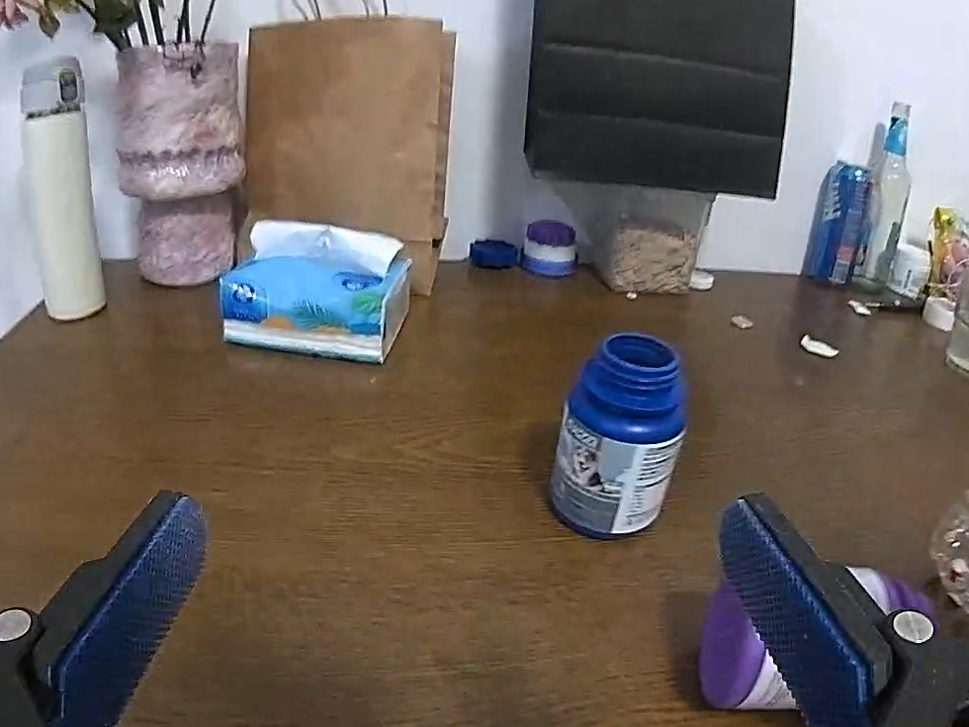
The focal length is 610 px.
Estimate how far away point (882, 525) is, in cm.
30.7
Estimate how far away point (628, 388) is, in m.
0.279
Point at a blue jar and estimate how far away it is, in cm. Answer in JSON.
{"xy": [621, 432], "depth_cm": 27.9}
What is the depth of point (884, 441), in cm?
39.5
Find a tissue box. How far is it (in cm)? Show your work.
Location: (313, 290)
Opposite edges: (304, 353), (323, 226)
Apparent size = sqrt((323 - 304)**2 + (353 - 226)**2) = 128 px
Actual size ~ 10.3 cm
Depth = focal length * actual size / apparent size = 610 * 10.3 / 128 = 49.1 cm
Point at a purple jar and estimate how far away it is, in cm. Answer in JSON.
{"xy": [742, 678], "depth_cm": 17.9}
